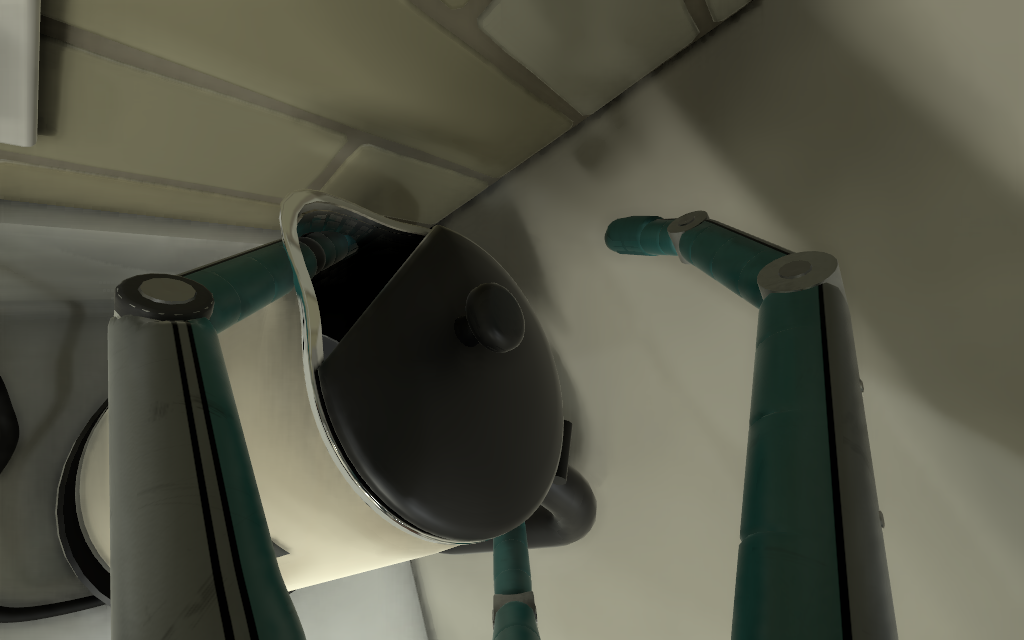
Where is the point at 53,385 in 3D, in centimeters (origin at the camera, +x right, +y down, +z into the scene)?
(-26.6, 3.8, 22.2)

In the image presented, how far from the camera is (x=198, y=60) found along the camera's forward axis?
0.413 feet

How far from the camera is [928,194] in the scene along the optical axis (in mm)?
145

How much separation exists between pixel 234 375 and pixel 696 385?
19.9 cm

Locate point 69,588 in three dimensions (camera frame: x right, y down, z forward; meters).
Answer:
(-0.237, 0.144, 0.205)

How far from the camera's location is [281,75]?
139 mm

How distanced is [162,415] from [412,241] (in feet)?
0.382

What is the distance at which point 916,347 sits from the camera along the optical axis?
0.490 ft

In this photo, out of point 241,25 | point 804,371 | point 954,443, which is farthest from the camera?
point 954,443

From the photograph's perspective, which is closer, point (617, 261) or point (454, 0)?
point (454, 0)

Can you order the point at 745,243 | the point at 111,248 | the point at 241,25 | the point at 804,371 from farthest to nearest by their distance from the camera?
the point at 111,248, the point at 241,25, the point at 745,243, the point at 804,371

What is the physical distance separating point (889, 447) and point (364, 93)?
259 mm

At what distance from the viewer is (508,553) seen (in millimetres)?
147

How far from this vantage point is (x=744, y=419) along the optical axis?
0.612 feet

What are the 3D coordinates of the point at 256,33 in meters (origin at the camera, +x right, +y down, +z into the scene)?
(-0.082, -0.092, 0.123)

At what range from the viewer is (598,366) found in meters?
0.231

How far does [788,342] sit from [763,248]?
3.6cm

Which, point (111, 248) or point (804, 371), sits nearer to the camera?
point (804, 371)

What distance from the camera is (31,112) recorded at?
11.8cm

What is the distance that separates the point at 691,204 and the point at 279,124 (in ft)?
0.634

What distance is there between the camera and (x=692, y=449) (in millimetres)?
202

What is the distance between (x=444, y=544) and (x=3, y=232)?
0.738 feet

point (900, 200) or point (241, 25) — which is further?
point (900, 200)
